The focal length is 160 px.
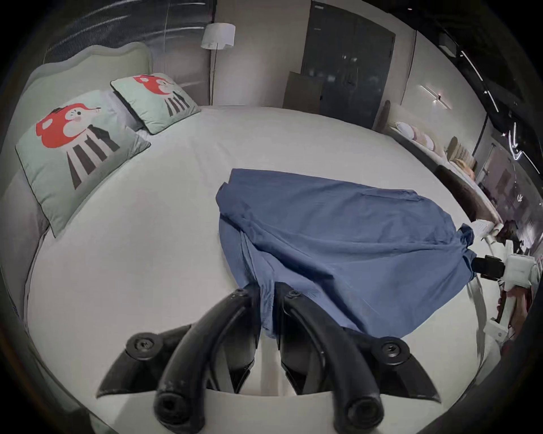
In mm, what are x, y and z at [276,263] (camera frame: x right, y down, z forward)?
(5, 51, 170)

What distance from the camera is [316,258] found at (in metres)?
0.180

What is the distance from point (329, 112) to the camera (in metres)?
2.173

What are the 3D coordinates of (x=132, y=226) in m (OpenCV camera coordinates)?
(-0.229, 0.016, 0.199)

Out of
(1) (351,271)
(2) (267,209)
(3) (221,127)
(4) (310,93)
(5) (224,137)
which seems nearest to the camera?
(1) (351,271)

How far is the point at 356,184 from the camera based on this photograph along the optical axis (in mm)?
335

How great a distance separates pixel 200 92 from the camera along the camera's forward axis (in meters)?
1.587

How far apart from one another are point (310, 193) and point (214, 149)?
0.289 m

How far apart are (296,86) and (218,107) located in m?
1.006

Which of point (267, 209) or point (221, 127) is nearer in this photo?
point (267, 209)

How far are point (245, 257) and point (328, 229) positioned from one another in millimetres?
121

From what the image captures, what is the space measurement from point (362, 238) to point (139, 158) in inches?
22.96

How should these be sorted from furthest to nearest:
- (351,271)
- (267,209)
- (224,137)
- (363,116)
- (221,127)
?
(363,116) → (221,127) → (224,137) → (267,209) → (351,271)

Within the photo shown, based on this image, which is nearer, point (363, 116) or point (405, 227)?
point (405, 227)

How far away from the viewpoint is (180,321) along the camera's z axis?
5.08 inches

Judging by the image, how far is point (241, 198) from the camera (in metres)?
0.241

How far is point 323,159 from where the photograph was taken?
0.413 meters

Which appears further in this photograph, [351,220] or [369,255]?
[351,220]

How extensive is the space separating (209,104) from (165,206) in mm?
2416

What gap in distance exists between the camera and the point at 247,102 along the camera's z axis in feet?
6.680

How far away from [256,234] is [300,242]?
0.179 ft

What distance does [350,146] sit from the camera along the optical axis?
1.777 feet

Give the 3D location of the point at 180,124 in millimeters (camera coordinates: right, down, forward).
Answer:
(-419, -424, 581)
